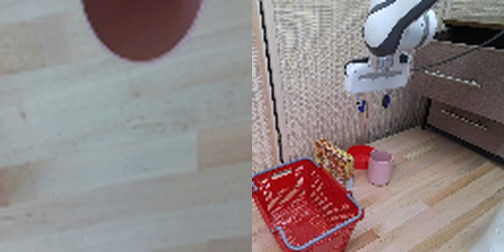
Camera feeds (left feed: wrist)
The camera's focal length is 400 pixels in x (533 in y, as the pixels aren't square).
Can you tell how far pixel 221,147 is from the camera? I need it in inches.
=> Maybe 15.7 inches.
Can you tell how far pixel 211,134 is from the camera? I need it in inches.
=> Maybe 15.5 inches.
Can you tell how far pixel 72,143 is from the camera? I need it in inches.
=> Maybe 15.5 inches.
